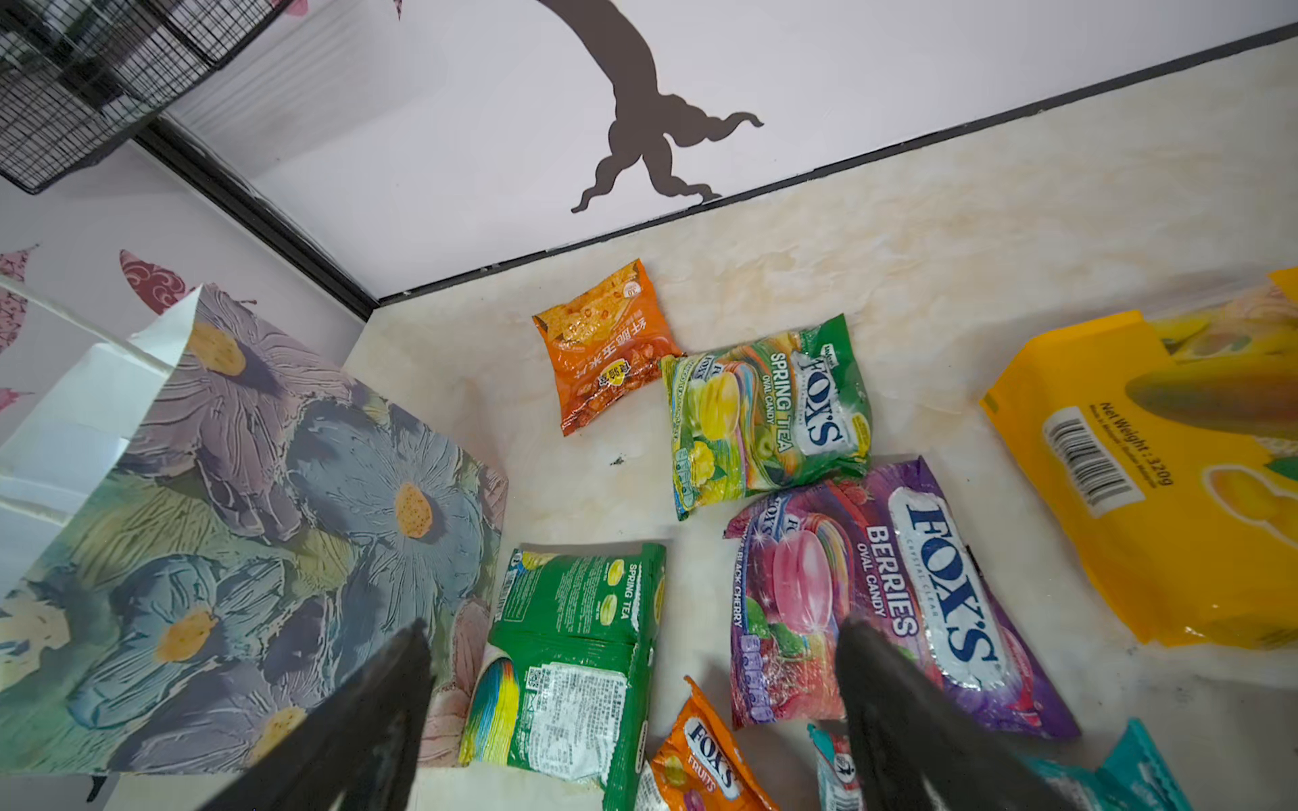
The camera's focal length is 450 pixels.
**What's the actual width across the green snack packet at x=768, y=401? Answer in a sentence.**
I'd put it at 14 centimetres.

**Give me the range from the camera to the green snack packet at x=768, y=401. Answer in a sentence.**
I'd say 32 centimetres.

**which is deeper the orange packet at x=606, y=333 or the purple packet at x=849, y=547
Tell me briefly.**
Probably the orange packet.

